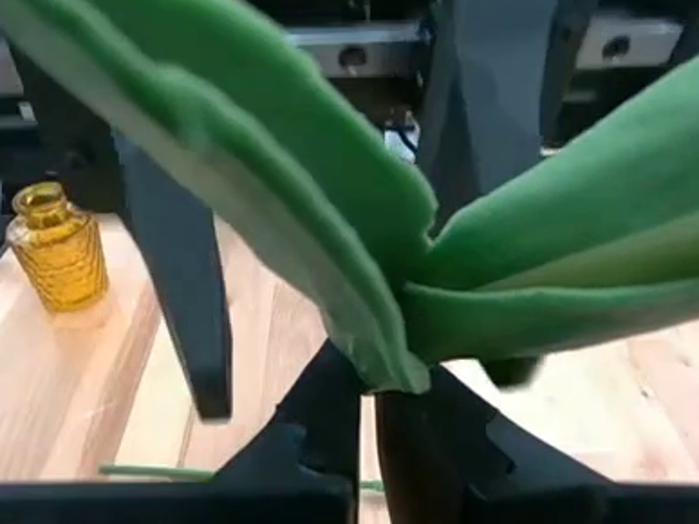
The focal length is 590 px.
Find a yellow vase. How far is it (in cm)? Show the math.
Position in the image: (53, 232)
Edge pixels: (22, 266), (97, 224)
Apparent size = √((97 − 22)² + (266 − 224)²) = 86 px
Real size ≈ 6.9 cm
Depth = focal length × real size / apparent size = 590 × 6.9 / 86 = 47.3 cm
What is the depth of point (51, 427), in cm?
41.1
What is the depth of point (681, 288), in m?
0.069
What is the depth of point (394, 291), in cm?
8.3
